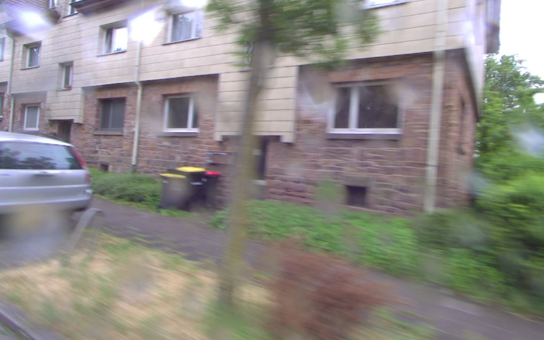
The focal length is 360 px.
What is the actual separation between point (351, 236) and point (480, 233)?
2.04 meters

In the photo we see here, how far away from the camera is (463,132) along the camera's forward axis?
9364mm

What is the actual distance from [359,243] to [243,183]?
340cm

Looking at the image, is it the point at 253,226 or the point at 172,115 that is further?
the point at 172,115

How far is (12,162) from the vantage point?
5.31 m

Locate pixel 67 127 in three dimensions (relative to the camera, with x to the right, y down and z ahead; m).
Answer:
(-8.70, -1.73, 15.65)

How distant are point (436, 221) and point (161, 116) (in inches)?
358

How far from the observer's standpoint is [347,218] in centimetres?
692

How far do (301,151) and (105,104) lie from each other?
8993 millimetres

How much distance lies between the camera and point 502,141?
1185 centimetres

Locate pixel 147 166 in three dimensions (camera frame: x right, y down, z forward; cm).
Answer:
(-409, -11, 1201)

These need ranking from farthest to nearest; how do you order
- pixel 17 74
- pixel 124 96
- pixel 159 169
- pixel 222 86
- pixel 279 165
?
pixel 17 74
pixel 124 96
pixel 159 169
pixel 222 86
pixel 279 165

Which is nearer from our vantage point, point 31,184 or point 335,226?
point 31,184

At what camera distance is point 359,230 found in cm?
615

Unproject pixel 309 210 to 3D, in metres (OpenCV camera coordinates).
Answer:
(0.80, 0.83, 7.59)

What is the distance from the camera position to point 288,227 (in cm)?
679

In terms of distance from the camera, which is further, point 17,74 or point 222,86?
point 17,74

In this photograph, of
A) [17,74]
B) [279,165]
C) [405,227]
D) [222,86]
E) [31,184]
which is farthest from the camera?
[17,74]

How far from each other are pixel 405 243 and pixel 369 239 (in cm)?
57

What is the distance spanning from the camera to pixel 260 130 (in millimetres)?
3074

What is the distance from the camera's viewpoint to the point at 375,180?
7.76 meters

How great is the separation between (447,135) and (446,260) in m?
2.68

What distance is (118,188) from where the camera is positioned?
9975 millimetres
